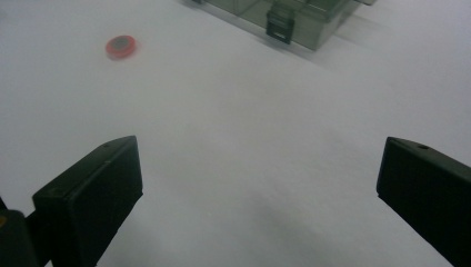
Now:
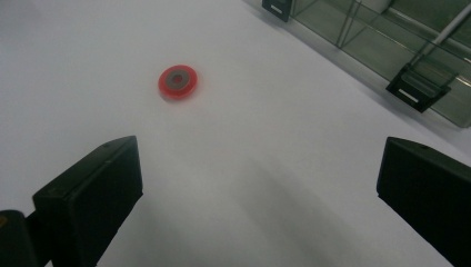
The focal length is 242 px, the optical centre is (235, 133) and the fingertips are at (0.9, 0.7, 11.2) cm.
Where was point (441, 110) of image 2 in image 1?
[299, 41]
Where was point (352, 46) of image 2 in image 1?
[247, 14]
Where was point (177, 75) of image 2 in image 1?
[121, 41]
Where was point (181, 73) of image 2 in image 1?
[124, 40]
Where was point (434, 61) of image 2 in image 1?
[281, 4]
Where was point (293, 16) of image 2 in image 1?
[206, 0]
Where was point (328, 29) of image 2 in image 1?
[227, 5]
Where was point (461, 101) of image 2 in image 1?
[307, 31]
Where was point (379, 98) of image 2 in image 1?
[264, 41]
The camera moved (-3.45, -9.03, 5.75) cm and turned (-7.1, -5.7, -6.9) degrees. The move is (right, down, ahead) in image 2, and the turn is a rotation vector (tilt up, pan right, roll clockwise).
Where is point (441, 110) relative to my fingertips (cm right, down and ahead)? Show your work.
Same point in image 1: (299, 41)
Lens distortion: small
With the camera's turn undone = (299, 41) rotated by (7.1, 5.7, 6.9) degrees = (344, 12)
Parallax in y = 12 - 110 = -98 px
Pixels from centre = 12 - 133 = -121 px
Depth = (focal length · move down - pixels from centre · move ahead) / parallax = (242 · (-9.03) - (-121) · 5.75) / (-98) = (-2185.26 - (-695.75)) / (-98) = -1489.51 / (-98) = 15.2 cm
Right of the camera ≈ 13.1 cm
Down from the camera ≈ -1.4 cm
From the fingertips = (right, down, depth) - fingertips = (13.1, -1.4, 15.2) - (0.9, 0.7, 11.2) = (12.2, -2.1, 4.0) cm
Would the fingertips close on that exact spot? no
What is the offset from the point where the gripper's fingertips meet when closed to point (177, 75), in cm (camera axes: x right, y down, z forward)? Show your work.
Same point in image 1: (121, 41)
Lens distortion: small
With the camera's turn undone = (121, 41) rotated by (7.1, 5.7, 6.9) degrees = (157, -3)
Parallax in y = -3 - 75 = -78 px
Pixels from centre = -3 - 133 = -136 px
Depth = (focal length · move down - pixels from centre · move ahead) / parallax = (242 · (-9.03) - (-136) · 5.75) / (-78) = (-2185.26 - (-782)) / (-78) = -1403.26 / (-78) = 18.0 cm
Right of the camera = (x - centre x) · depth / focal length = (177 - 235) · 18.0 / 242 = -4.3 cm
Down from the camera = (y - centre y) · depth / focal length = (75 - 133) · 18.0 / 242 = -4.3 cm
From the fingertips = (right, down, depth) - fingertips = (-4.3, -4.3, 18.0) - (0.9, 0.7, 11.2) = (-5.2, -5.0, 6.8) cm
Would the fingertips close on that exact spot? no
